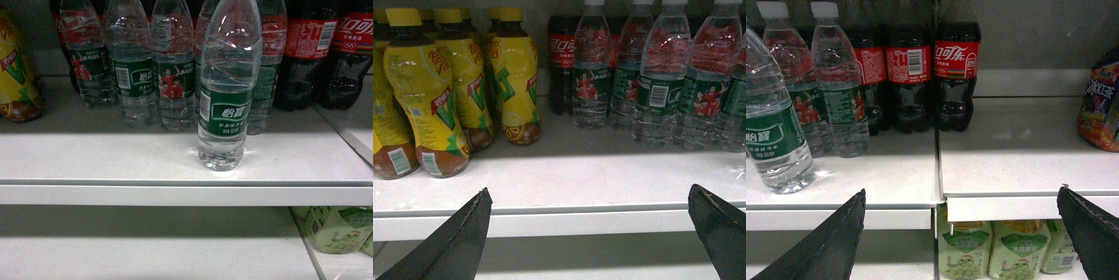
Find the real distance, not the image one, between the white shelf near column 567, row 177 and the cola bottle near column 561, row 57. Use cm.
23.7 centimeters
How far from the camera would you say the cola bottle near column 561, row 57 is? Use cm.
45.4 centimeters
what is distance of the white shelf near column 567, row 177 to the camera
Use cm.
33.8 centimeters
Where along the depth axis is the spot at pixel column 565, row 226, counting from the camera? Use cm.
28.5 centimeters
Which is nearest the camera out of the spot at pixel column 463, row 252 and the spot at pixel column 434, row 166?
the spot at pixel column 463, row 252
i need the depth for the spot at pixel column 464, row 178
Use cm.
33.8 centimeters
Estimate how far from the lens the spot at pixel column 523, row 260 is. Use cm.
49.1 centimeters
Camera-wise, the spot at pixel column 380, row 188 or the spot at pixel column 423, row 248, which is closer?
the spot at pixel column 423, row 248
